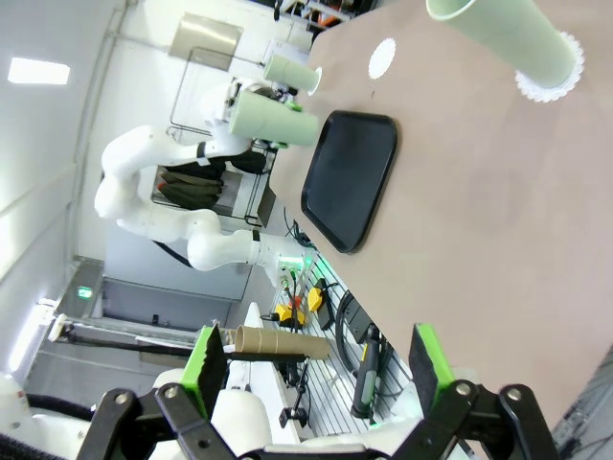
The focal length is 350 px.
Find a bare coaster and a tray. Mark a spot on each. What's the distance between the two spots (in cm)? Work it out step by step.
Bare coaster: at (382, 59), depth ≈ 64.3 cm
Tray: at (351, 178), depth ≈ 68.3 cm
Offset across the image ≈ 26.1 cm
Depth offset = 68.3 − 64.3 = 4.0 cm
Straight-line distance = √(offset across the image² + depth offset²) = √(26.1² + 4.0²) = 26.4 cm
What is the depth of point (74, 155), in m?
3.55
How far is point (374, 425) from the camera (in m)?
0.68
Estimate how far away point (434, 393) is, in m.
0.10
